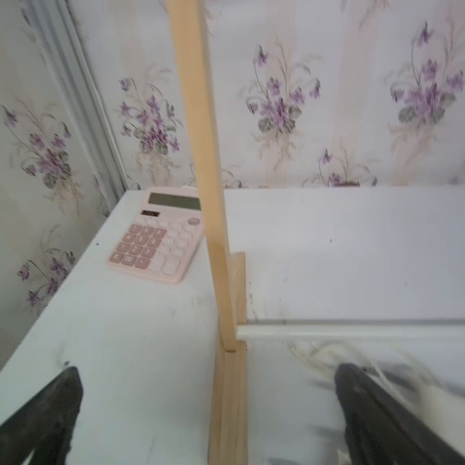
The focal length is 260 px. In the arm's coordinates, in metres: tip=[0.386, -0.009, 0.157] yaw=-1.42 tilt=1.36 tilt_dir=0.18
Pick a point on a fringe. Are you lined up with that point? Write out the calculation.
Fringe: at (338, 354)
Spot straight below the gripper: below the image
Error right in the image ≈ 0.103 m
Error up in the image ≈ 0.076 m
Image right, in the arm's axes = (cos(yaw), sin(yaw)) = (cos(-1.42), sin(-1.42)) = (0.150, -0.989)
Image up, in the arm's axes = (-sin(yaw), cos(yaw)) = (0.989, 0.150)
Move = error right × image right + error up × image up = 0.103 × (0.150, -0.989) + 0.076 × (0.989, 0.150) = (0.091, -0.090) m
Target = tip + move = (0.386, -0.009) + (0.091, -0.090) = (0.477, -0.099) m
Distance to move = √(0.091² + (-0.090)²) = 0.128 m
Lined up (within 0.02 m)? 0.128 ≥ 0.02, so no
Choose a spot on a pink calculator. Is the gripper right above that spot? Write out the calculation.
Pink calculator: at (161, 237)
Spot straight below the gripper: below the image
Error right in the image ≈ -0.085 m
Error up in the image ≈ 0.234 m
Image right, in the arm's axes = (cos(yaw), sin(yaw)) = (cos(-1.42), sin(-1.42)) = (0.150, -0.989)
Image up, in the arm's axes = (-sin(yaw), cos(yaw)) = (0.989, 0.150)
Move = error right × image right + error up × image up = -0.085 × (0.150, -0.989) + 0.234 × (0.989, 0.150) = (0.219, 0.119) m
Target = tip + move = (0.386, -0.009) + (0.219, 0.119) = (0.605, 0.110) m
Distance to move = √(0.219² + 0.119²) = 0.249 m
Lined up (within 0.02 m)? 0.249 ≥ 0.02, so no
